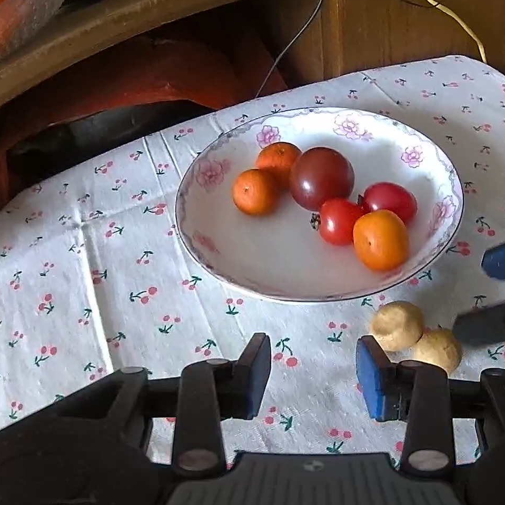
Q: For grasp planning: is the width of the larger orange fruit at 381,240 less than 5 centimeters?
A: yep
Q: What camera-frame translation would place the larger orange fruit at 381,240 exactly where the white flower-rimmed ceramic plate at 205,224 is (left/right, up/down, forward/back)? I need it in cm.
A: left by 10.5 centimeters / up by 1.1 centimeters / forward by 3.5 centimeters
